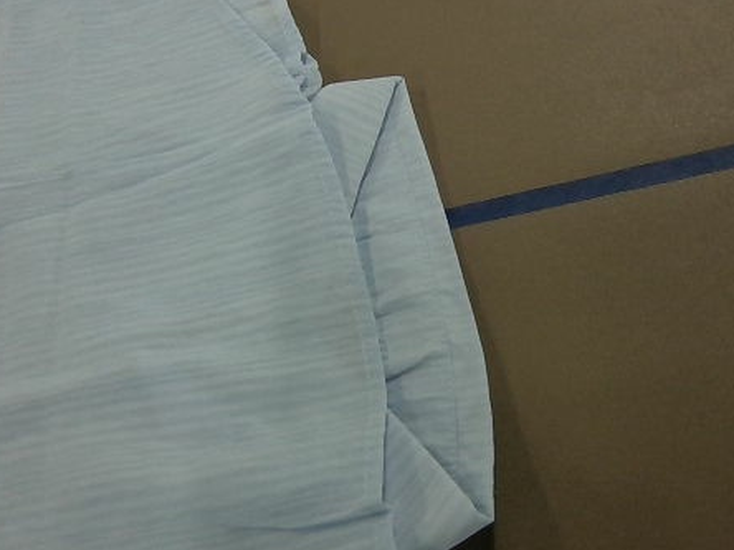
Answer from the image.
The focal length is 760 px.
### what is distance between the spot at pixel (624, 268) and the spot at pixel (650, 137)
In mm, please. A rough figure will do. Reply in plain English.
roughly 59 millimetres

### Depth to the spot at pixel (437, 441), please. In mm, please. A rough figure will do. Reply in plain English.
Roughly 285 millimetres.

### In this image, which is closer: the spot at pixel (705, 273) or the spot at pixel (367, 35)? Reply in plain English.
It looks like the spot at pixel (705, 273) is nearer.

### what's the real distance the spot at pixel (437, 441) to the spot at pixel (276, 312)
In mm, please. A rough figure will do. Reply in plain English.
Looks like 88 millimetres.

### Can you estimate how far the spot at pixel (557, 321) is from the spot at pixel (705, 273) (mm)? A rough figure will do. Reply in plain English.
About 57 millimetres, straight-line.

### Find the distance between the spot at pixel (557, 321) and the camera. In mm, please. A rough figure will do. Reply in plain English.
Roughly 289 millimetres from the viewpoint.

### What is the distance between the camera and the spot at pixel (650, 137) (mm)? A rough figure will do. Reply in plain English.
Depth: 303 millimetres.

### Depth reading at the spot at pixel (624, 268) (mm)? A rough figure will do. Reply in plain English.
The depth is 287 millimetres.

